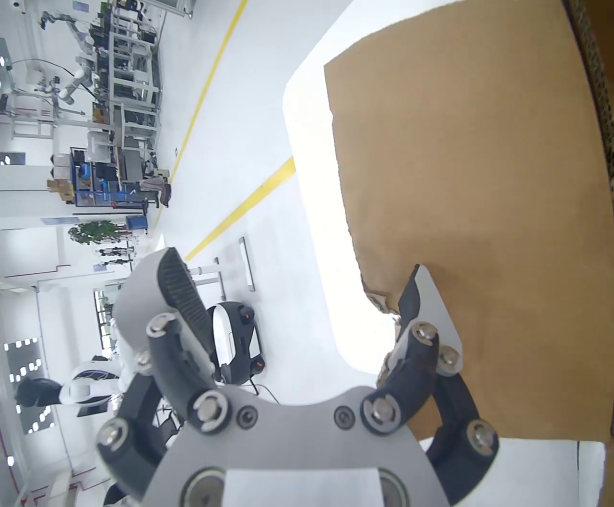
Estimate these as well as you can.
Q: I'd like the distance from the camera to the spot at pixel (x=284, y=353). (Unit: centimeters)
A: About 173.8 cm from the camera.
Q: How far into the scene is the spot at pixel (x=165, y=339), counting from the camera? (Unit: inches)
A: Roughly 2.9 in.
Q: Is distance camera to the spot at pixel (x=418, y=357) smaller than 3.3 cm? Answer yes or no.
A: no
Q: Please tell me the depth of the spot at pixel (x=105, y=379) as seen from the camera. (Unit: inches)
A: 52.1 in, roughly.
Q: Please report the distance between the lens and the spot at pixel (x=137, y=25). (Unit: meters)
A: Depth: 3.485 m.
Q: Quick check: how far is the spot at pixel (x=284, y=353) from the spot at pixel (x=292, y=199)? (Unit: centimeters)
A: Close to 113.7 cm.
